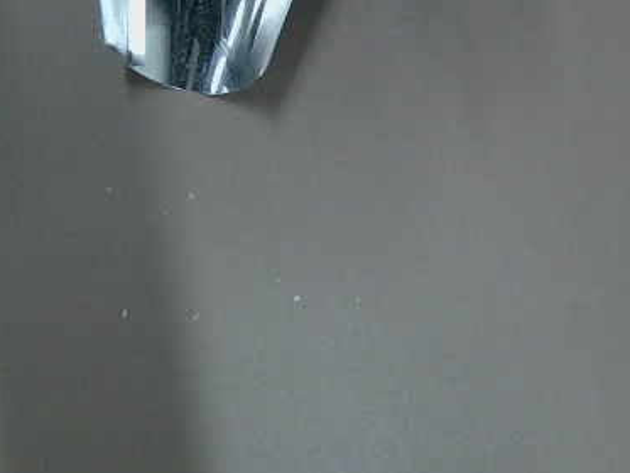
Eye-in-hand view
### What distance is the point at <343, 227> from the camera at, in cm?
It's 35.0 centimeters away.

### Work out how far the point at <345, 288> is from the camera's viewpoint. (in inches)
Looks like 13.9 inches.

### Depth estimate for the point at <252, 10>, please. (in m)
I'd estimate 0.325 meters.

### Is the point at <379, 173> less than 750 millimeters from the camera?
Yes

